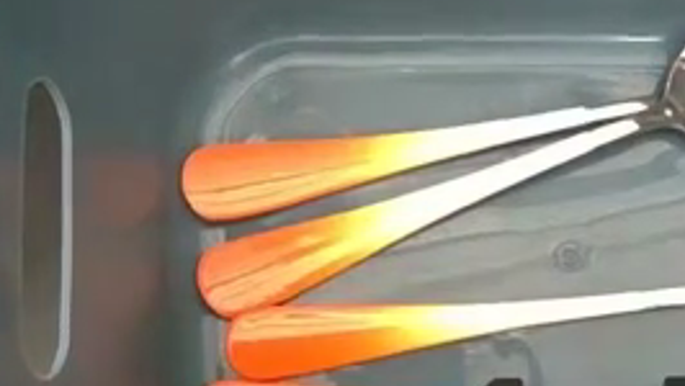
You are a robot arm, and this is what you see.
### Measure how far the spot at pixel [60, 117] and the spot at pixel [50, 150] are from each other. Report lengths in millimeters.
7 mm

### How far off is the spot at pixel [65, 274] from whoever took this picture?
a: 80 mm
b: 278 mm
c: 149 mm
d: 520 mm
c

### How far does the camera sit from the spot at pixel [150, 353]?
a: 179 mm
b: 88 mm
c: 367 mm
a

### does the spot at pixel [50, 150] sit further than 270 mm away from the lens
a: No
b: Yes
a

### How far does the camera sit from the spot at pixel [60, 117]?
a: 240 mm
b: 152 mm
b

